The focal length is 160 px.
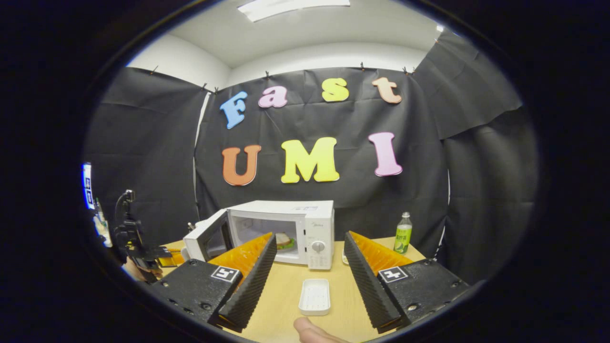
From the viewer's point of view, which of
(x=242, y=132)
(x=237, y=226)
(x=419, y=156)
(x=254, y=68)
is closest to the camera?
(x=237, y=226)

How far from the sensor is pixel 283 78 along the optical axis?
995mm

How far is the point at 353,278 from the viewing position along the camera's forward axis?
1.192ft

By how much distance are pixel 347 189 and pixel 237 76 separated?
6.516 feet

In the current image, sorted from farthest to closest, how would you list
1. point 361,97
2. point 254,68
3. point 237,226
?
point 254,68 → point 361,97 → point 237,226

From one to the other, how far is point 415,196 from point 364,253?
2.772 feet

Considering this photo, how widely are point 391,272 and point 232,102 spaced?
53.07 inches

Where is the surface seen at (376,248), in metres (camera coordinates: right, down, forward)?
(0.060, 0.072, 0.106)

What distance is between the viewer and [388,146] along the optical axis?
0.78 meters

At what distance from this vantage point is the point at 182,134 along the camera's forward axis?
2.757ft

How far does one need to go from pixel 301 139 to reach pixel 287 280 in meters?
0.86

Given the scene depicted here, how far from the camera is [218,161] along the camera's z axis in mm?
949

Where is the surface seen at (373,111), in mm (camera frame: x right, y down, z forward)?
(430, -457, 825)

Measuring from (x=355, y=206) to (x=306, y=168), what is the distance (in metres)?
0.39

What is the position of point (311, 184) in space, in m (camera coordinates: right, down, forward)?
(0.031, 0.063, 0.890)

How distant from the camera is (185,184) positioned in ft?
2.74

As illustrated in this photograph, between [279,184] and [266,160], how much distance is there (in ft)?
0.65

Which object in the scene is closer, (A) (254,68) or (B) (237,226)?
(B) (237,226)

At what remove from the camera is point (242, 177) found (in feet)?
3.09

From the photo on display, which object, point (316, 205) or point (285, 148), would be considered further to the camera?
point (285, 148)

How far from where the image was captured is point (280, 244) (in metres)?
0.56

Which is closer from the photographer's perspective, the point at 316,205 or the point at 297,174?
the point at 316,205

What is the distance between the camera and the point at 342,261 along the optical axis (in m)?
0.50
